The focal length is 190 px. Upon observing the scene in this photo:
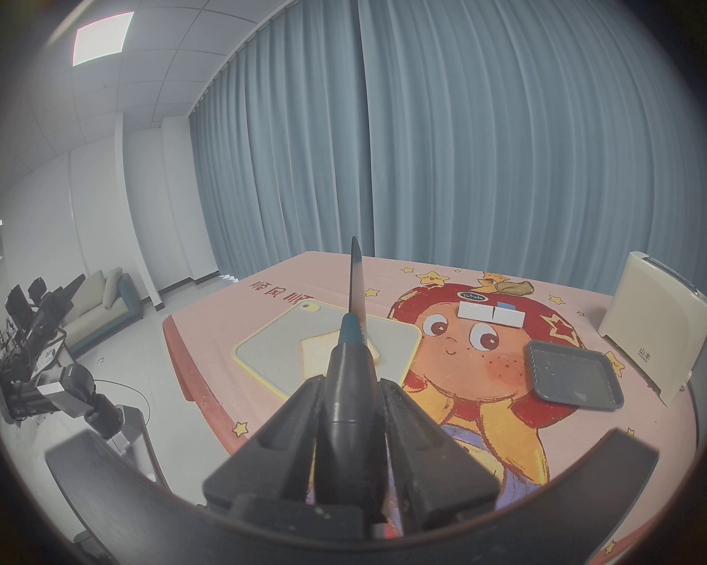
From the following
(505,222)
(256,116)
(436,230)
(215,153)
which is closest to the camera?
(505,222)

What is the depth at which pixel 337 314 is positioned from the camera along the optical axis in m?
0.350

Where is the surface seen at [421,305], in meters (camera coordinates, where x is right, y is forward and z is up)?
(0.132, 0.357, -0.045)

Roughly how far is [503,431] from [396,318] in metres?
0.230

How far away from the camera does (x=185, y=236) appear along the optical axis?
8.099 feet

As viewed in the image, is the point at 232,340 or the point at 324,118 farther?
the point at 324,118

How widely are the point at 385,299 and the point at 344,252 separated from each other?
95.8 cm

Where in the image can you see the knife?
(355,287)

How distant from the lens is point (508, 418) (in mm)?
139

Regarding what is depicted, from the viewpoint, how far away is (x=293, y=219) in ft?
4.902

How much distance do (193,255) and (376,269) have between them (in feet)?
11.437

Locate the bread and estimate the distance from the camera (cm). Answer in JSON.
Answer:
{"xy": [321, 351], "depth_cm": 25.0}

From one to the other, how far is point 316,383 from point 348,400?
0.070 feet

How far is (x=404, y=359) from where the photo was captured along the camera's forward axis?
0.238 metres

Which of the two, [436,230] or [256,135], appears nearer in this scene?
[436,230]

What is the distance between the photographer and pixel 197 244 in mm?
2630

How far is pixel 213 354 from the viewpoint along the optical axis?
26.8cm

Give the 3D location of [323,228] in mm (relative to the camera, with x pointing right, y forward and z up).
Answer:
(-218, 1356, 387)

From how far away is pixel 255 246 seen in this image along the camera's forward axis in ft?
6.370
